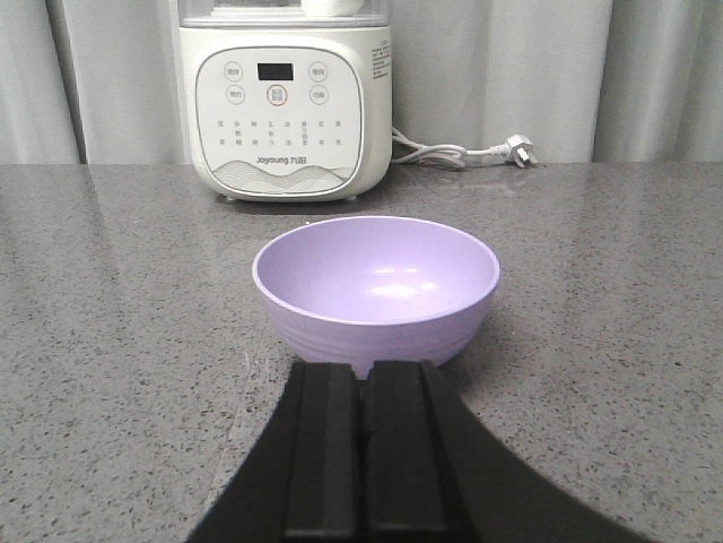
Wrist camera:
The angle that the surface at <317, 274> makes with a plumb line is 33°.
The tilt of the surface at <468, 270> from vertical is 23°.
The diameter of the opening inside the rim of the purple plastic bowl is 125 mm.
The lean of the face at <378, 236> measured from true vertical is 35°.
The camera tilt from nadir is 64°.
